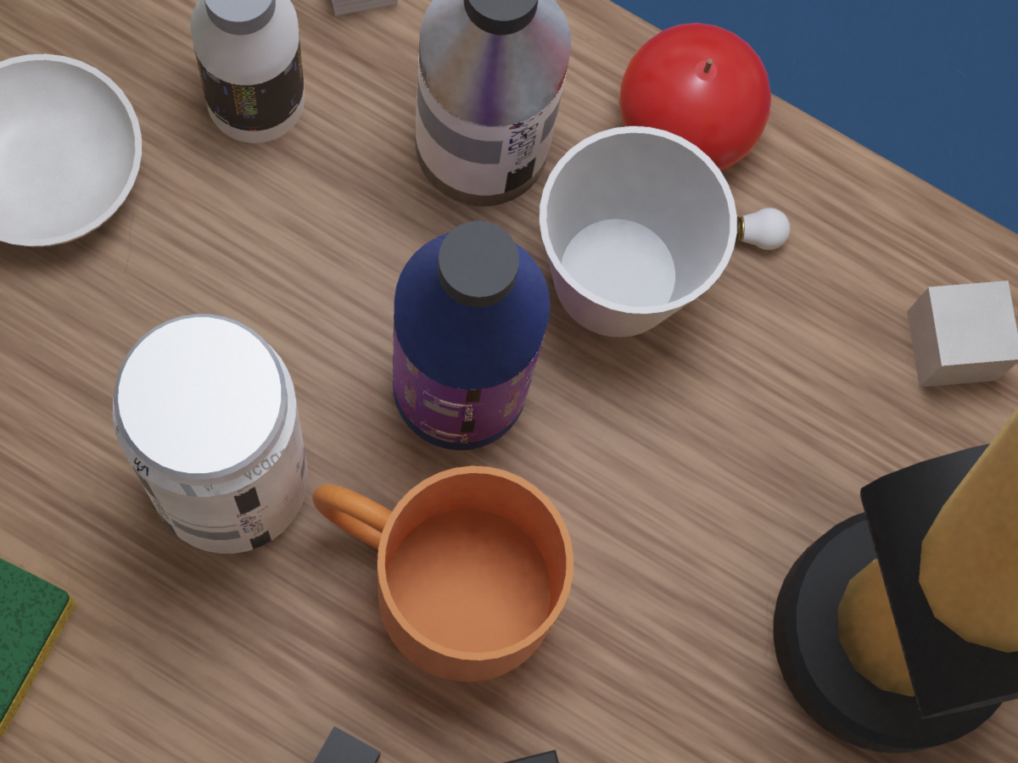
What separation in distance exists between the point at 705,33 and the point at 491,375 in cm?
21.9

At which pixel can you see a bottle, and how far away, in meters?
(467, 336), 0.741 meters

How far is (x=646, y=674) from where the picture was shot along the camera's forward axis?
858 millimetres

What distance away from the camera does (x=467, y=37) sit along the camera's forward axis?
2.566ft

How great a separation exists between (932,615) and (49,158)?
464 mm

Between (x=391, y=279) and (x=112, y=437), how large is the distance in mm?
148

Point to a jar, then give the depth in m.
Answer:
(212, 431), 0.721 m

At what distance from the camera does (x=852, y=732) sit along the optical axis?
826 mm

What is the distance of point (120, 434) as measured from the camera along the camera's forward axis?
0.737 m

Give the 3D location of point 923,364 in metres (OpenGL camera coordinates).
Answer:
(0.193, 0.008, -0.893)

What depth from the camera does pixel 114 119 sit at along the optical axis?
896 mm

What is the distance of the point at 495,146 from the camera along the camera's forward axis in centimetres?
83.9

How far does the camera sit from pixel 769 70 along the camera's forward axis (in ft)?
5.937

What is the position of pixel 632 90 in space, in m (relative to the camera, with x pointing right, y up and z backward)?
(0.057, 0.134, -0.880)

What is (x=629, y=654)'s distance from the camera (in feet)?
2.822

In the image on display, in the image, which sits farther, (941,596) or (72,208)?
(72,208)

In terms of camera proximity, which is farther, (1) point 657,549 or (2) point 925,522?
(1) point 657,549

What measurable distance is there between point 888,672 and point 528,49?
0.978ft
